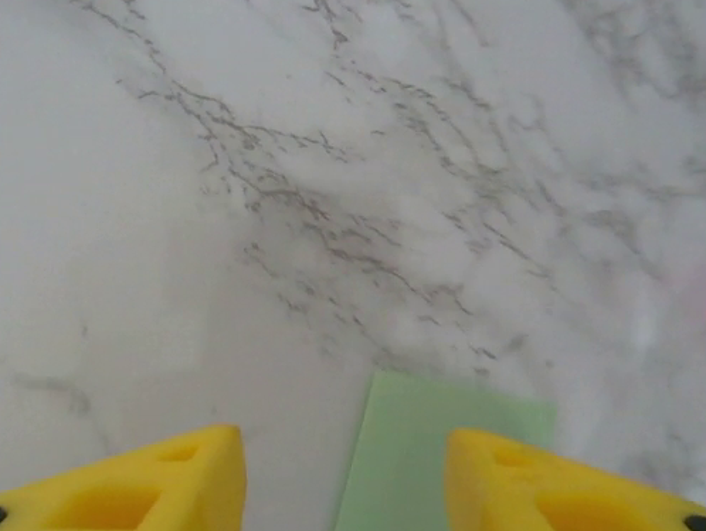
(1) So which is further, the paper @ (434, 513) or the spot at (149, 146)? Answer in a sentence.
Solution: That's the paper @ (434, 513).
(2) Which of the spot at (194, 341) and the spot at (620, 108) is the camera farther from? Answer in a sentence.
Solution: The spot at (620, 108) is more distant.
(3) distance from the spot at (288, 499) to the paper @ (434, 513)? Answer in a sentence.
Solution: They're about 0.061 m apart.
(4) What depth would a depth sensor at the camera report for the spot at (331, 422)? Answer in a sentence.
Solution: Its depth is about 0.171 m.
